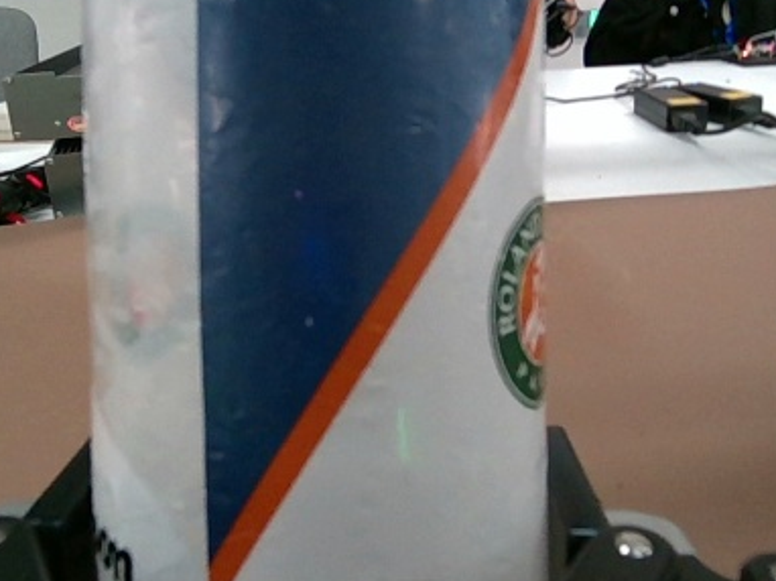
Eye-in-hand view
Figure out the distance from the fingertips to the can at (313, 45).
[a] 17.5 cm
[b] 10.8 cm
b
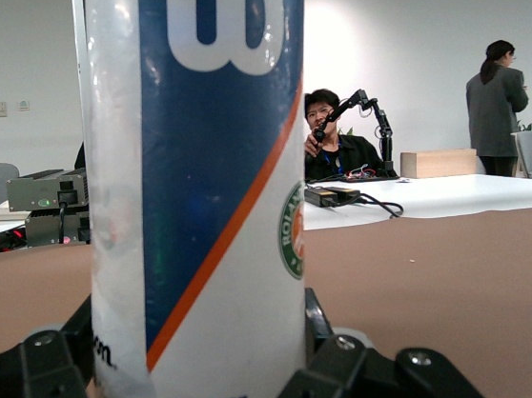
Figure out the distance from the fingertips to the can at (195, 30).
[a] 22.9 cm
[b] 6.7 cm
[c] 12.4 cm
c
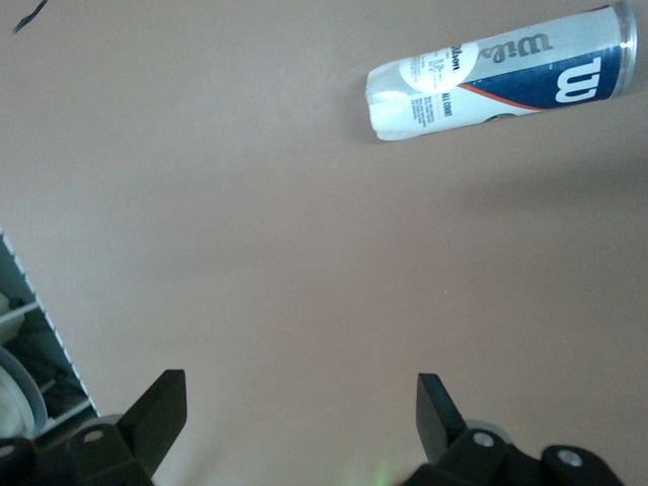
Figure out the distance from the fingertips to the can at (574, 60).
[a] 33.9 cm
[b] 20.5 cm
a
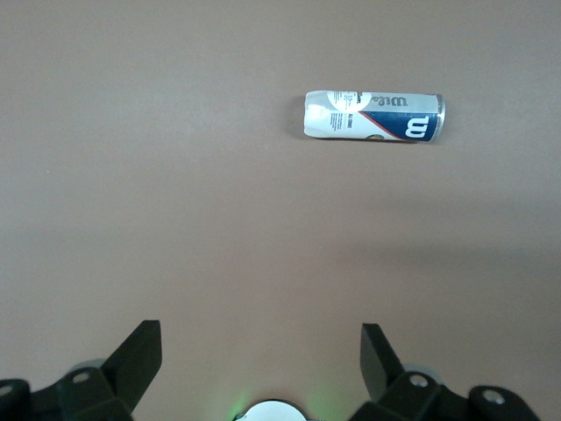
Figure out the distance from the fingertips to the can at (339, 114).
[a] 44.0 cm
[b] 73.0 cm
a
